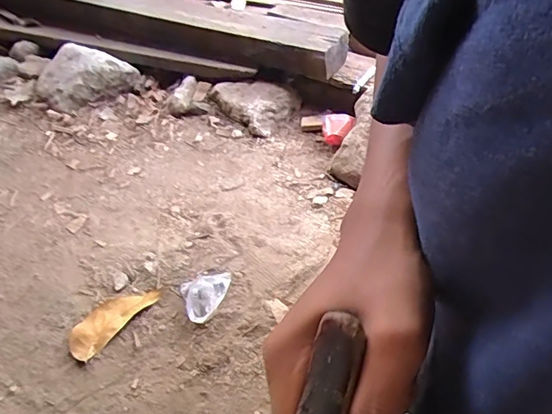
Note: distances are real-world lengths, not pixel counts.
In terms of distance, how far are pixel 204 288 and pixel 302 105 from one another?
1.233 feet

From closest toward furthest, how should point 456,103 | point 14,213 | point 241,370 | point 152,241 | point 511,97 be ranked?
point 511,97, point 456,103, point 241,370, point 152,241, point 14,213

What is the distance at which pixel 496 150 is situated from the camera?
13.3cm

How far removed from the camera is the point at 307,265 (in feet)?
1.839

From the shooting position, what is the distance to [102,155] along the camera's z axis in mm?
757

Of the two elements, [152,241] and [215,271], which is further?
[152,241]

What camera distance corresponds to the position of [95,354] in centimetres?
51.8

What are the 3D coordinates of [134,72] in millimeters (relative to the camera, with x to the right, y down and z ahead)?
(-241, -230, 838)

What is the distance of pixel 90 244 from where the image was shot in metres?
0.627

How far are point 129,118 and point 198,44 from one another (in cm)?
16.8

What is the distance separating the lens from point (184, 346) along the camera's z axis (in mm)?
512

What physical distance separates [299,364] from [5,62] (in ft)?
3.028

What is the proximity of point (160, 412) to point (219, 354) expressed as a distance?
0.249 ft

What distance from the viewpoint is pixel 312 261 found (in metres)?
0.563

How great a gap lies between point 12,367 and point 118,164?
1.056 feet

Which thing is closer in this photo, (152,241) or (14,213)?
(152,241)

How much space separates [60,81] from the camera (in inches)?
31.91

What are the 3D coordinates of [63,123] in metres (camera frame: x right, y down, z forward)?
(-0.343, -0.136, 0.797)

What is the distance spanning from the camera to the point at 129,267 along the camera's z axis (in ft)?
1.928

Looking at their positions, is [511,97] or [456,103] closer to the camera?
[511,97]

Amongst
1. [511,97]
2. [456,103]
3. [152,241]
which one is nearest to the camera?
[511,97]

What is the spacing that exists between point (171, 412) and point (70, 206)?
34.8cm

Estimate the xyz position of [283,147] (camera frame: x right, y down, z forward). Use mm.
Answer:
(11, -87, 717)
